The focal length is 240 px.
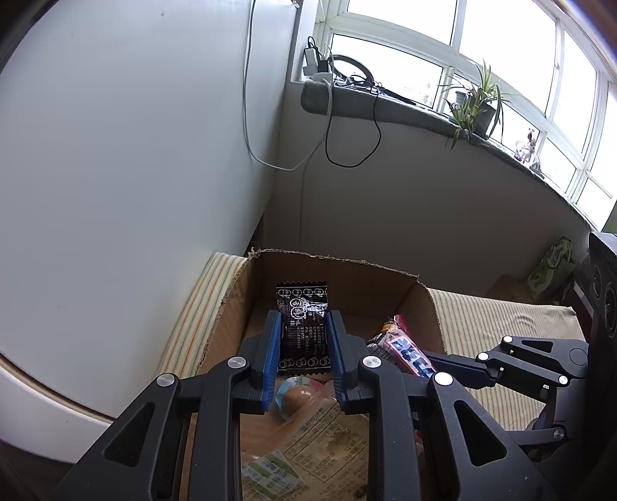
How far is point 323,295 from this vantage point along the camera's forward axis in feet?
0.402

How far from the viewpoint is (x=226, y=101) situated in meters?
0.216

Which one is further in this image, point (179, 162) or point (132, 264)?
point (179, 162)

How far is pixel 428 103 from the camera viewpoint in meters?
0.961

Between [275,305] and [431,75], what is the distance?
1401 millimetres

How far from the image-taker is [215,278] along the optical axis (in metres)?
0.260

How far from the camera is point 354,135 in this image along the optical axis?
1.663 ft

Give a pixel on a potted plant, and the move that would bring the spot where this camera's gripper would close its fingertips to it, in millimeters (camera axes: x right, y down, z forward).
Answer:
(476, 104), offset (440, -422, 257)

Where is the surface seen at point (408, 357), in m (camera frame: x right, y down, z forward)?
(0.064, 0.062, 0.125)

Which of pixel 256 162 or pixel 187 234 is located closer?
pixel 187 234

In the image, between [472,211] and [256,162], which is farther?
[472,211]

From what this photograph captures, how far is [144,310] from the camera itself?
15.4 centimetres

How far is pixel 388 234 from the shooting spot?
0.667m

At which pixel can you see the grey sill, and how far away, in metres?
(405, 110), 0.446 metres

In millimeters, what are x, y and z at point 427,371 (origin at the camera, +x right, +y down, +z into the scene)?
(72, 67, 113)

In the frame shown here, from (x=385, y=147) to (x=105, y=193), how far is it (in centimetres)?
56.9

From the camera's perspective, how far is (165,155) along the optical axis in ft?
0.477

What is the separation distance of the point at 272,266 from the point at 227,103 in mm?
192

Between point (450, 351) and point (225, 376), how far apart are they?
25.3cm
